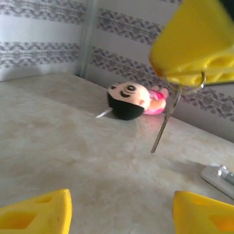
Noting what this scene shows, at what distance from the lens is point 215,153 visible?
1.708 ft

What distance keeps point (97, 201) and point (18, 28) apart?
504 mm

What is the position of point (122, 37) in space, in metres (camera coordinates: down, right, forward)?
(-0.274, 0.019, 0.750)

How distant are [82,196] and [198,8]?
0.282 metres

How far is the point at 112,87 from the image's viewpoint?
55.0cm

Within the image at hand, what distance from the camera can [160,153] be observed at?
1.508ft

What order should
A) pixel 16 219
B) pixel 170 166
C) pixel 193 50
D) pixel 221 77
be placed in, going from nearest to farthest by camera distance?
1. pixel 16 219
2. pixel 193 50
3. pixel 221 77
4. pixel 170 166

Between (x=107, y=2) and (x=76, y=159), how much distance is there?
23.21 inches

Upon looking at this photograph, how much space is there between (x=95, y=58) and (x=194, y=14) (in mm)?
765

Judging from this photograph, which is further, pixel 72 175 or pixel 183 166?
pixel 183 166

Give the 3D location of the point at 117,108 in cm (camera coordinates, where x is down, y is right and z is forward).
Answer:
(-2.0, 0.2, 53.2)

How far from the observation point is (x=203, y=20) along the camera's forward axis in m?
0.090

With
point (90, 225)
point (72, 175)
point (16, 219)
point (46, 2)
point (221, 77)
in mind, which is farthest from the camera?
point (46, 2)

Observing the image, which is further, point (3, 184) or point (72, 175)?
point (72, 175)

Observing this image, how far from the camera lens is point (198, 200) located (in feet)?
0.248

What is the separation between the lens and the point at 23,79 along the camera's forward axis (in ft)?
2.083

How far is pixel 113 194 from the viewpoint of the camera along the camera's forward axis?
0.324 m

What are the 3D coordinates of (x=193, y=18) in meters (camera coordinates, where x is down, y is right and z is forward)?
(-0.042, 0.033, 0.093)

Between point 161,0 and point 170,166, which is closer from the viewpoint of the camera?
point 170,166

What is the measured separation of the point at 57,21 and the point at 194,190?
613 millimetres

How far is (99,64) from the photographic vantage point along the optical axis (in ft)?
2.710

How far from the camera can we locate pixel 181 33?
0.097 metres

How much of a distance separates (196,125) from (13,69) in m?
0.583
